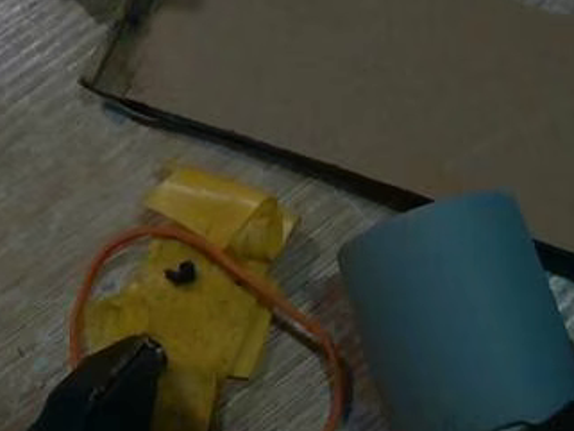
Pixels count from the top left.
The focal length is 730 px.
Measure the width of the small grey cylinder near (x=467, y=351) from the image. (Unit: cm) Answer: The small grey cylinder near (x=467, y=351): about 3 cm.
